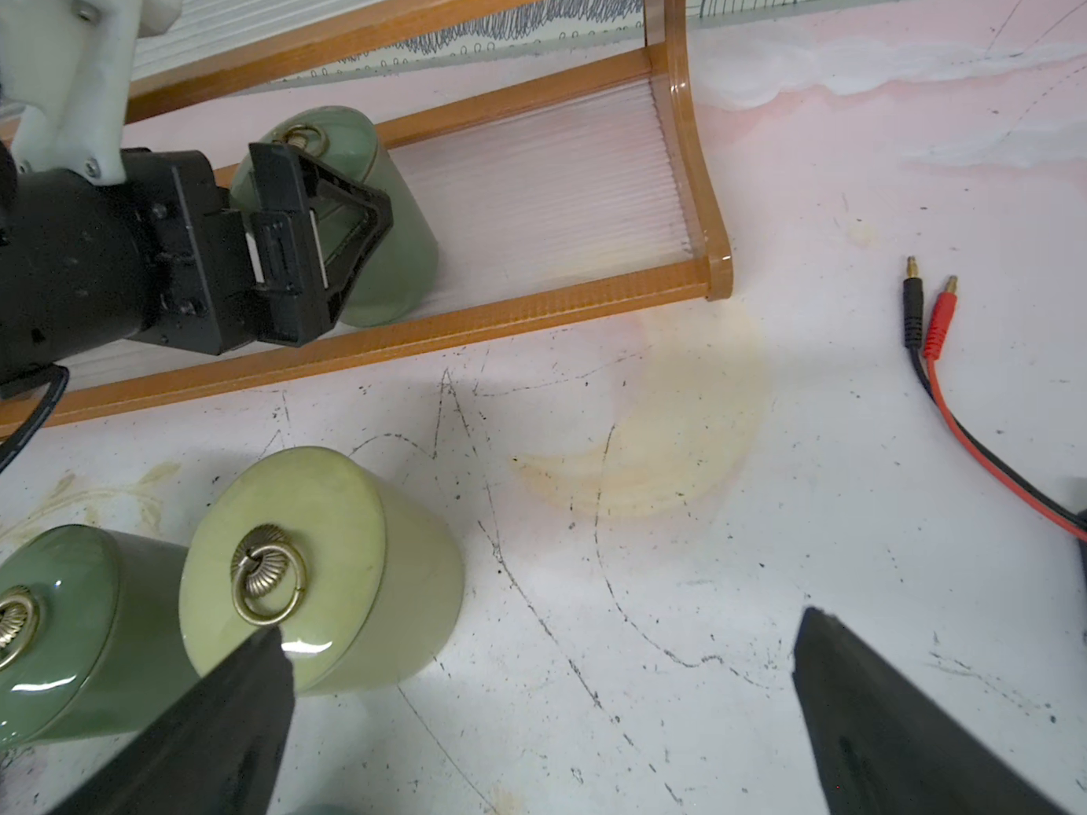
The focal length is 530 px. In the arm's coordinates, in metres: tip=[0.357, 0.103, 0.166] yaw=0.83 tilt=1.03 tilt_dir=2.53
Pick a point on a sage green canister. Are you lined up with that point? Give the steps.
Sage green canister: pixel (401, 260)
Spot straight below the gripper: (619, 681)
Offset right in the image ≈ -0.099 m
Offset up in the image ≈ 0.183 m
Image right, in the arm's axes = (cos(yaw), sin(yaw)) = (cos(0.83), sin(0.83)) = (0.675, 0.738)
Image up, in the arm's axes = (-sin(yaw), cos(yaw)) = (-0.738, 0.675)
Move = offset right × image right + offset up × image up = -0.099 × (0.675, 0.738) + 0.183 × (-0.738, 0.675) = (-0.202, 0.050) m
New position = tip + move = (0.357, 0.103) + (-0.202, 0.050) = (0.155, 0.153) m
Length of the move = √((-0.202)² + 0.050²) = 0.208 m
Lined up (within 0.02 m)? 0.208 ≥ 0.02, so no
